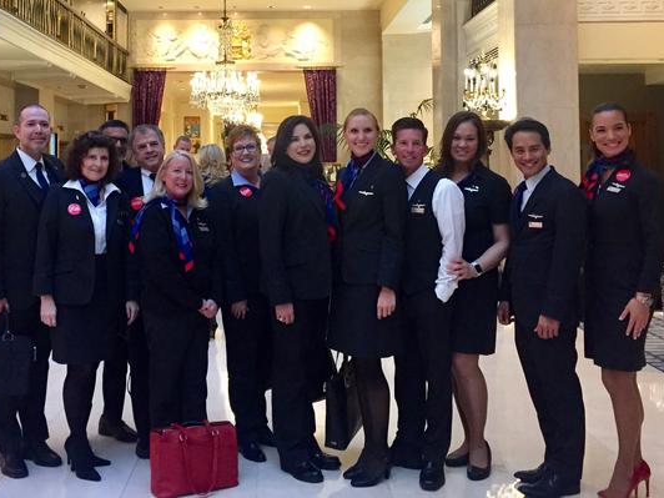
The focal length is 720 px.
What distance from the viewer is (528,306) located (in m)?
3.24

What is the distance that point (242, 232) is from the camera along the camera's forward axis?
12.6 ft

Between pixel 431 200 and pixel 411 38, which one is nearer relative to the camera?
pixel 431 200

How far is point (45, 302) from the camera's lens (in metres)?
3.46

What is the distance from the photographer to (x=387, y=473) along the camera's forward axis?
3545mm

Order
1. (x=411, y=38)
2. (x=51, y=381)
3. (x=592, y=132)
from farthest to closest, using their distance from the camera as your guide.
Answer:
(x=411, y=38)
(x=51, y=381)
(x=592, y=132)

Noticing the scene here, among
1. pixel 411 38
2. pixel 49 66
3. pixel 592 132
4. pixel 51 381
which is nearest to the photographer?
pixel 592 132

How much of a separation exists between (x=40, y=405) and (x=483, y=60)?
9.01 meters

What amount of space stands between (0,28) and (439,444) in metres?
11.0

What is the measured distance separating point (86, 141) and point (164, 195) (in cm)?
52

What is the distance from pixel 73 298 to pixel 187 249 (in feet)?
1.97

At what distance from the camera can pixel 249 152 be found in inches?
156

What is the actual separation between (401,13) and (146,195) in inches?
552

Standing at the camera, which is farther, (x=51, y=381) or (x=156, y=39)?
(x=156, y=39)

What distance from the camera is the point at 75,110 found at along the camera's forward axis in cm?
2006

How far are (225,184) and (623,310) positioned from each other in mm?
2105

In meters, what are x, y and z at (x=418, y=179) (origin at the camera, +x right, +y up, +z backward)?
(0.42, 0.33, -3.45)

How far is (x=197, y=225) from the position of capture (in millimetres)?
3556

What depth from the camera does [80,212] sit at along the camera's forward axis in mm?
3497

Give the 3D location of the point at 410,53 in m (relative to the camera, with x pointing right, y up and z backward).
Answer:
(2.06, 5.18, -19.05)

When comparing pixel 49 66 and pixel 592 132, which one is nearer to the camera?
pixel 592 132

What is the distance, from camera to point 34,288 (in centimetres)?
345

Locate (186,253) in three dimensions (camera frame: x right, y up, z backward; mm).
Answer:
(-705, -24, -3479)
